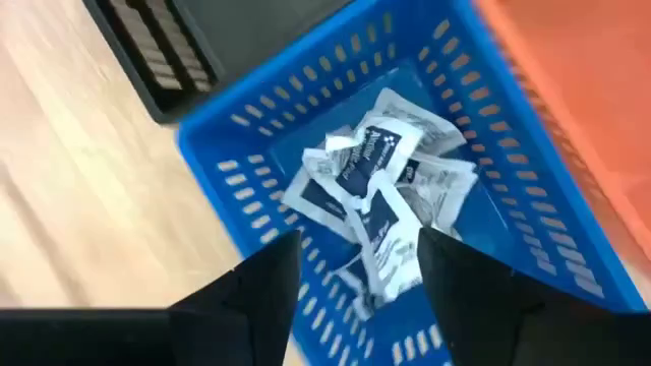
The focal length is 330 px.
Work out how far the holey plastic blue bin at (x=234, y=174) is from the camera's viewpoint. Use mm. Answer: 140 millimetres
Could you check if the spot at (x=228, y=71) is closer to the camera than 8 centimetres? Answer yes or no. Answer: No
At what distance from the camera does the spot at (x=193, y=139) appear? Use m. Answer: 0.123 metres
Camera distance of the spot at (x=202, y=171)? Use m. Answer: 0.123 metres
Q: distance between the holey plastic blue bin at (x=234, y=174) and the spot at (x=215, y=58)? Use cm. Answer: 7.4 centimetres
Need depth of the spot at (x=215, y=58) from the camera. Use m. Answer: 0.174 metres
